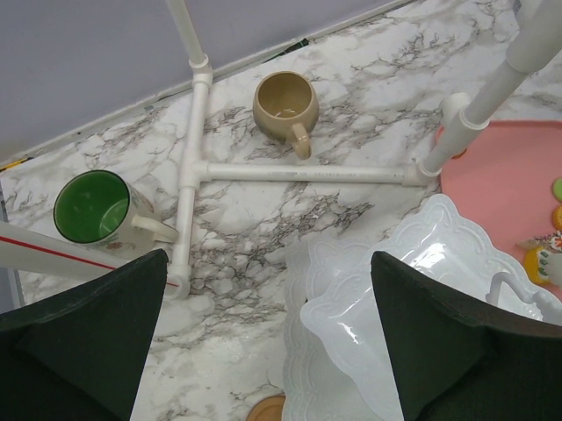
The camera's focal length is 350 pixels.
(1) Quick one: depth of the tan mug located at (285, 103) in cm?
Solution: 54.8 cm
(2) Could you check if the green-lined mug located at (91, 206) is closer to the camera than 20 cm? True or false?
Solution: false
(3) From the camera, how far is point (390, 265) in cm?
Solution: 12.5 cm
(4) Camera distance of point (342, 200) in cm?
Solution: 54.1 cm
